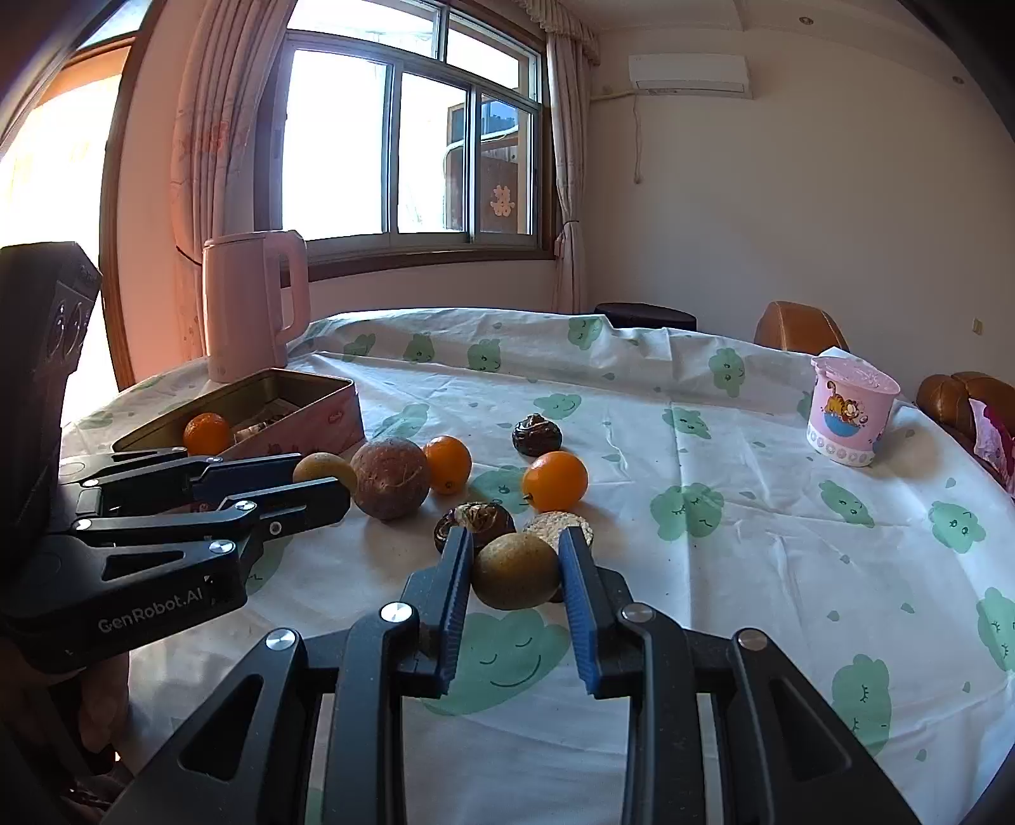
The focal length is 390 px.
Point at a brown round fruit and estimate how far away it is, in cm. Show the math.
Location: (392, 471)
Endpoints: (387, 438), (395, 517)
Size in pixels = √((395 − 387)² + (517 − 438)²) = 79 px
Physical size ≈ 4.4 cm
Distance from the camera = focal length × physical size / size in pixels = 390 × 4.4 / 79 = 21.7 cm
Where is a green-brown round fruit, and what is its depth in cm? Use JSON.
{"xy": [318, 465], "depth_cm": 15.0}
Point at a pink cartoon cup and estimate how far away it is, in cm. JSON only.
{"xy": [844, 393], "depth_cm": 25.3}
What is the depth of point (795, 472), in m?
0.261
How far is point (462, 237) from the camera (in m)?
1.773
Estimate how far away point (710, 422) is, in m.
0.342
